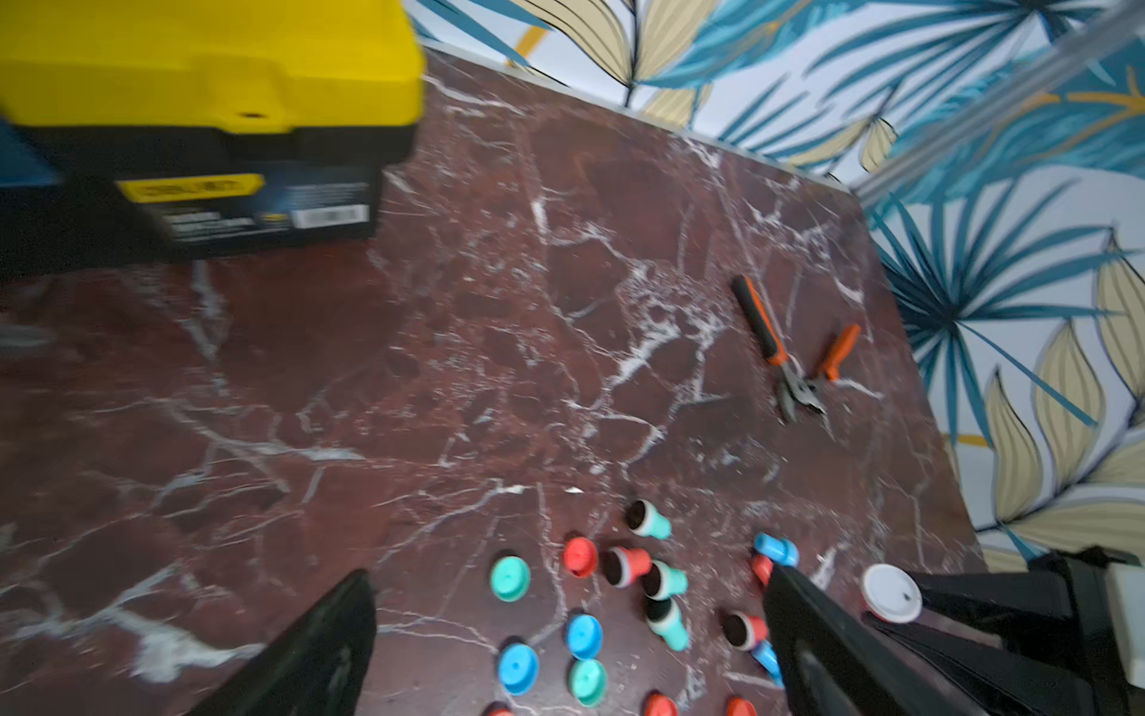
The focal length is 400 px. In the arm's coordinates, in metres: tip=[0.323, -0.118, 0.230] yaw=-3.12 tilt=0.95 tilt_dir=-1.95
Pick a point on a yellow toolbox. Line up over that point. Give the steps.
Yellow toolbox: at (216, 123)
Going straight down, the gripper lands at: (423, 546)
Offset right in the image ≈ -0.124 m
Offset up in the image ≈ 0.159 m
Image right, in the arm's axes = (cos(yaw), sin(yaw)) = (cos(-3.12), sin(-3.12)) = (-1.000, -0.022)
Image up, in the arm's axes = (-sin(yaw), cos(yaw)) = (0.022, -1.000)
Move = offset right × image right + offset up × image up = -0.124 × (-1.000, -0.022) + 0.159 × (0.022, -1.000) = (0.127, -0.156) m
Goal = tip + move = (0.323, -0.118) + (0.127, -0.156) = (0.450, -0.274) m
Distance to move = √(0.127² + (-0.156)²) = 0.201 m
Already lined up (within 0.02 m)? 0.201 ≥ 0.02, so no
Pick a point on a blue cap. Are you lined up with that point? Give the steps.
Blue cap: at (586, 635)
Going straight down, the gripper lands at: (423, 546)
Offset right in the image ≈ 0.124 m
Offset up in the image ≈ -0.060 m
Image right, in the arm's axes = (cos(yaw), sin(yaw)) = (cos(-3.12), sin(-3.12)) = (-1.000, -0.022)
Image up, in the arm's axes = (-sin(yaw), cos(yaw)) = (0.022, -1.000)
Move = offset right × image right + offset up × image up = 0.124 × (-1.000, -0.022) + (-0.060) × (0.022, -1.000) = (-0.125, 0.057) m
Goal = tip + move = (0.323, -0.118) + (-0.125, 0.057) = (0.198, -0.061) m
Distance to move = √((-0.125)² + 0.057²) = 0.137 m
Lined up (within 0.02 m)? 0.137 ≥ 0.02, so no
